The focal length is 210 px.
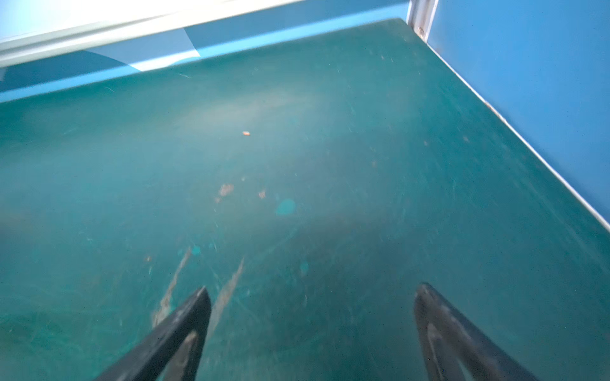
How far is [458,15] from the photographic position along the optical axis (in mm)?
310

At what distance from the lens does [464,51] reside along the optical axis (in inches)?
12.07

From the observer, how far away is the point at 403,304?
0.15 m

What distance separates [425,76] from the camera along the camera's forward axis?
0.904 feet

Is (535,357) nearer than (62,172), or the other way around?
(535,357)

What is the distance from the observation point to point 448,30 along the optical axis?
1.093 ft

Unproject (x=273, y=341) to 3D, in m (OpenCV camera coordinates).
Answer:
(-0.023, 0.106, 0.145)

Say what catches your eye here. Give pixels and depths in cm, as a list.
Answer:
- green tabletop (363, 165): 21.4 cm

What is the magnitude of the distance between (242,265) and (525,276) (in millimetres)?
205

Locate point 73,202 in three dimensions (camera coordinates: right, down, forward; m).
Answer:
(-0.260, 0.029, 0.238)

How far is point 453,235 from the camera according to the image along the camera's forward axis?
0.17 metres

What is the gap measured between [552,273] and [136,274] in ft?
1.04

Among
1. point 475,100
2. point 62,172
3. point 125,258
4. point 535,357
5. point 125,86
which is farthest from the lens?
point 125,86

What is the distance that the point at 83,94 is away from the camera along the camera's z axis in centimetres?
37.4

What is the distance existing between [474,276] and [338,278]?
9.5 centimetres

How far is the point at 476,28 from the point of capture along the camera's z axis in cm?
28.1

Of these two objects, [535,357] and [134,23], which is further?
[134,23]

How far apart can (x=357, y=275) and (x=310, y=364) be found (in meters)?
0.06
